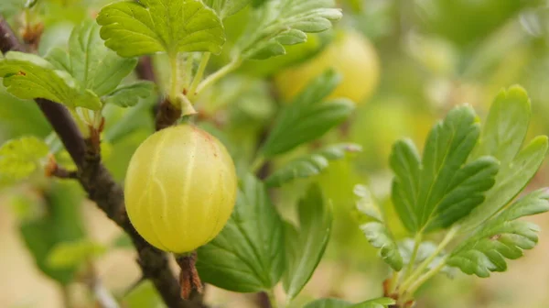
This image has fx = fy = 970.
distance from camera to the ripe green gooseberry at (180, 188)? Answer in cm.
14.6 centimetres.
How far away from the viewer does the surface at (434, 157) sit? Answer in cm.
16.6 centimetres.
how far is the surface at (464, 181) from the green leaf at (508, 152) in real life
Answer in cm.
1.0 centimetres.
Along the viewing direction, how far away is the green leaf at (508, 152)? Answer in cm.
16.6 centimetres.
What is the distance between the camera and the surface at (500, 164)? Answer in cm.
16.7 centimetres.
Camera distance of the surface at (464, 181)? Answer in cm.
16.4 centimetres.
